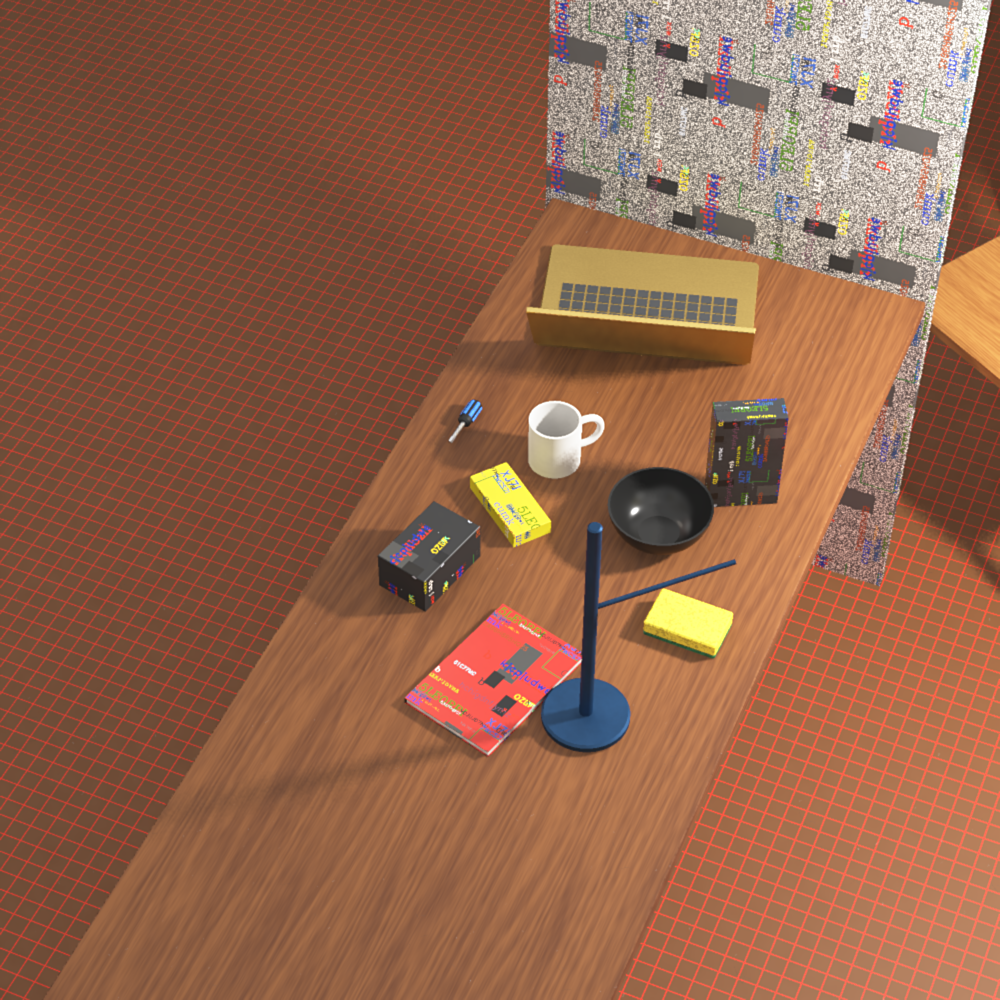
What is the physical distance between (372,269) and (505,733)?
1.758 m

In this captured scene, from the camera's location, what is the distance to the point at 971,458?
4.260 metres

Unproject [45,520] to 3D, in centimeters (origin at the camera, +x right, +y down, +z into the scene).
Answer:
(-79.2, 3.6, 415.2)

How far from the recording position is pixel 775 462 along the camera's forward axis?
3.237 meters

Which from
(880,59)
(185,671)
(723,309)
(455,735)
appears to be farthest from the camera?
(185,671)

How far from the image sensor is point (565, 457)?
3.304 metres

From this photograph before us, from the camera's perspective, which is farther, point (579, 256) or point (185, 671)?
point (185, 671)

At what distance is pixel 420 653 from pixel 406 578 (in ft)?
0.335

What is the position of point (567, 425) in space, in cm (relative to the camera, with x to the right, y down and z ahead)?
(9.5, -10.5, 334.5)

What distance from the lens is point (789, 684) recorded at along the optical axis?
3.913m

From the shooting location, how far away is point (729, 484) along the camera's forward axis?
10.705 ft

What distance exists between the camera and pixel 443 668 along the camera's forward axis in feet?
10.134

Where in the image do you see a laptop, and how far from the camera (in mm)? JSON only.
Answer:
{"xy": [647, 297], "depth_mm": 3564}

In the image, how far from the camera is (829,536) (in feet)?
13.192

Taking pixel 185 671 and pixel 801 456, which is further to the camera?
pixel 185 671

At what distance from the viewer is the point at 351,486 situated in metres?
4.209

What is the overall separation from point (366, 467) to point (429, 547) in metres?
1.094

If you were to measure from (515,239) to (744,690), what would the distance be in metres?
1.768

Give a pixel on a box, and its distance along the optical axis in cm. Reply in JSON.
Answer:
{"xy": [510, 504], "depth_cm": 326.6}
